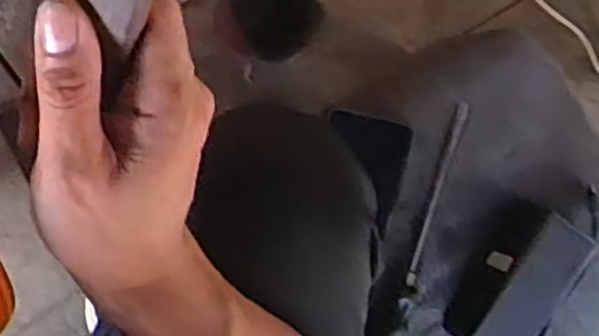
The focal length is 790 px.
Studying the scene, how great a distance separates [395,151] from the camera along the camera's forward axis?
652 mm

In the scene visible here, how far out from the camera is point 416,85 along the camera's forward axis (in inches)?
25.80

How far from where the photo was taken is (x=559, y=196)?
679 mm

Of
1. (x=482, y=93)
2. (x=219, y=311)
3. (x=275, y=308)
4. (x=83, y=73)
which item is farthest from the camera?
(x=482, y=93)

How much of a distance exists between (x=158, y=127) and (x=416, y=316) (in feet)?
1.39

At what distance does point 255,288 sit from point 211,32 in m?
0.42

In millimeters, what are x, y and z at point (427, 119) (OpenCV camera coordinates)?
(104, -40, 661)

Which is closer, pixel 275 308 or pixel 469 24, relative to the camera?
pixel 275 308

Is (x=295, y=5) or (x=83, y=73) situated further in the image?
(x=295, y=5)

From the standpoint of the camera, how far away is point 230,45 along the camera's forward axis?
0.82 metres

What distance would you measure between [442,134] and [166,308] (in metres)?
0.38

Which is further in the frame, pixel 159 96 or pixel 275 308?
pixel 275 308

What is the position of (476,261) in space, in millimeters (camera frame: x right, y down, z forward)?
(145, 76, 675)

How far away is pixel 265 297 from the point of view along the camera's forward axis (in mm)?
467

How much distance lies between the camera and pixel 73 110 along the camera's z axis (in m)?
0.28

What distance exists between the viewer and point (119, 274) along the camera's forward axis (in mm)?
328

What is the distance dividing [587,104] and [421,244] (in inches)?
14.52

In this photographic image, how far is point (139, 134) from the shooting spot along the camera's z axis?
0.977 ft

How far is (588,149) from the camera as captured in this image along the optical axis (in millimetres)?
687

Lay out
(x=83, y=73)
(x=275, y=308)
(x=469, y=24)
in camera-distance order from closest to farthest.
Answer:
(x=83, y=73) < (x=275, y=308) < (x=469, y=24)

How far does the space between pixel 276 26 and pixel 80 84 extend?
463 millimetres

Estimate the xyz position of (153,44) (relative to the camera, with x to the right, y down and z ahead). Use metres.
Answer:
(-0.056, -0.047, 0.296)

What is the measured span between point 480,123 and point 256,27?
0.22 m
